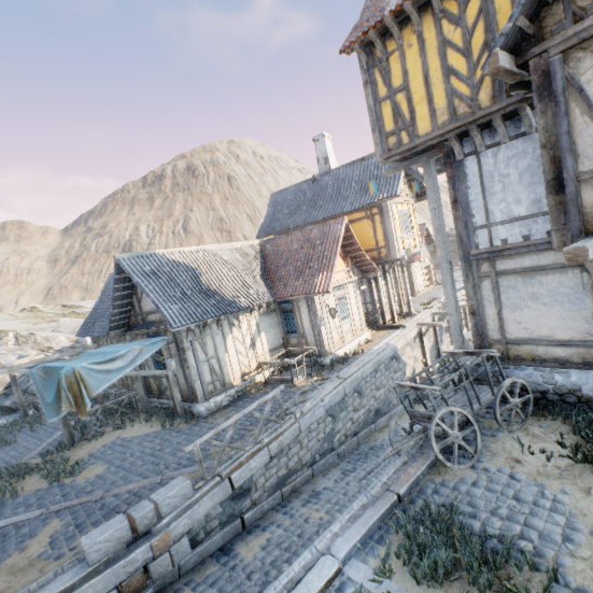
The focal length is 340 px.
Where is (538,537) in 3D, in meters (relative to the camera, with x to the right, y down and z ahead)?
(3.56, 3.55, 4.82)

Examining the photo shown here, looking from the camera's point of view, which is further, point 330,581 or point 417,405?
point 417,405

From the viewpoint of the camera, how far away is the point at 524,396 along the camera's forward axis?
25.0ft

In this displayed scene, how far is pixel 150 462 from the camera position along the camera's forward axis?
33.1 feet

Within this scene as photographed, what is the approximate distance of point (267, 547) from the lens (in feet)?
25.2

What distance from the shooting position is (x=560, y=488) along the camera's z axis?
5.61 m

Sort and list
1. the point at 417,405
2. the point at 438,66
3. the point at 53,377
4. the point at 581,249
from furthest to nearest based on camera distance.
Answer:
the point at 417,405, the point at 53,377, the point at 438,66, the point at 581,249

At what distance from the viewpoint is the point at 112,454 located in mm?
11200

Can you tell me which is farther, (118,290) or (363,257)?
(363,257)

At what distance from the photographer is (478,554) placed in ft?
15.3

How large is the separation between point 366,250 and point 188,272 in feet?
31.4

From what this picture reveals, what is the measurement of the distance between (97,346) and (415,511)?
16394 millimetres

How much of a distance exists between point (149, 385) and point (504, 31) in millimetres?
15751

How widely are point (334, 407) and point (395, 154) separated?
27.4 ft

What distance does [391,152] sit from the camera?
9.20m

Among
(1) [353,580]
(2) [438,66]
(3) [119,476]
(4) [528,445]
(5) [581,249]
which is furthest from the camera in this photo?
(3) [119,476]

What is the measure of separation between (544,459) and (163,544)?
25.2ft

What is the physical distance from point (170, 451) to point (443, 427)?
7.95 meters

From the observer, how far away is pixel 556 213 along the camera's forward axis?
17.9ft

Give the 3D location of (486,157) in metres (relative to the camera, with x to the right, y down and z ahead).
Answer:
(4.56, -3.31, 8.09)

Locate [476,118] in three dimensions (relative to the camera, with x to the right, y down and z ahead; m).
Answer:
(4.00, -3.93, 7.55)

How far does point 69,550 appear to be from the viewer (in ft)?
23.3

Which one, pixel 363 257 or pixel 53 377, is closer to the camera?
pixel 53 377
